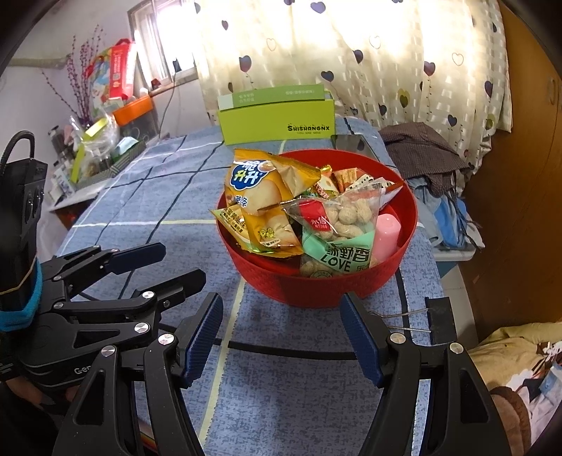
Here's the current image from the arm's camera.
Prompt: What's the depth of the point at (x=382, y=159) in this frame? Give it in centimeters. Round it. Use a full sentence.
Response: Relative to the camera, the point at (x=382, y=159) sits at a depth of 35cm.

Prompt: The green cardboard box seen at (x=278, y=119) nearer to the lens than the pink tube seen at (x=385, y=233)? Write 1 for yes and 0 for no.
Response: 0

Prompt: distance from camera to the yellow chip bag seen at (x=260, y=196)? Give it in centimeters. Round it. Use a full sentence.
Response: Looking through the camera, the yellow chip bag seen at (x=260, y=196) is about 15cm away.

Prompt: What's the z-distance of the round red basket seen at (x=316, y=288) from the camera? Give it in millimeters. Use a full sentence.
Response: The z-distance from the camera to the round red basket seen at (x=316, y=288) is 157mm.

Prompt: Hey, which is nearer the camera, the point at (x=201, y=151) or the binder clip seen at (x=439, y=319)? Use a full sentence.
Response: Between the point at (x=201, y=151) and the binder clip seen at (x=439, y=319), the one closer to the camera is the binder clip seen at (x=439, y=319).

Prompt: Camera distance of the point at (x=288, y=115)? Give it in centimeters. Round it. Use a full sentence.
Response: Measured from the camera, the point at (x=288, y=115) is 41cm away.

